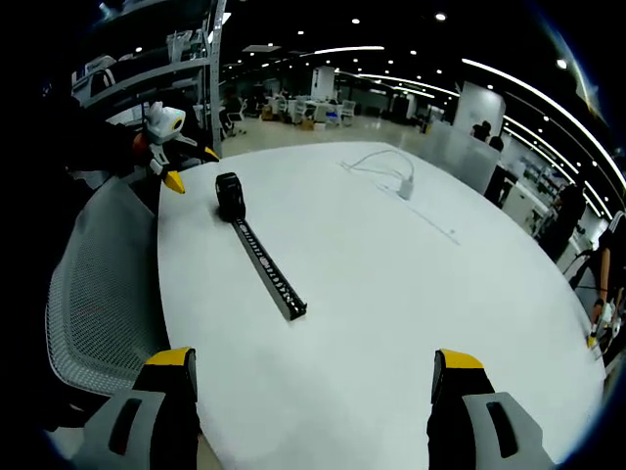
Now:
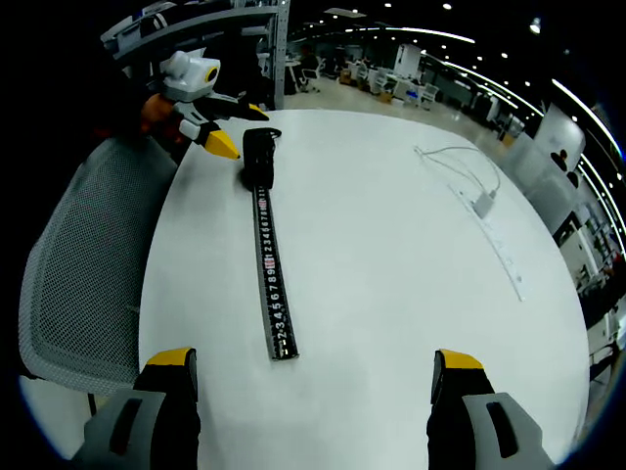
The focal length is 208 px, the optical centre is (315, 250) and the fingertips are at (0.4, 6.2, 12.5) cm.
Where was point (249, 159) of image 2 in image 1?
[223, 198]
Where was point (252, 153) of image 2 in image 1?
[226, 194]
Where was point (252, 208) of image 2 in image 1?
[236, 234]
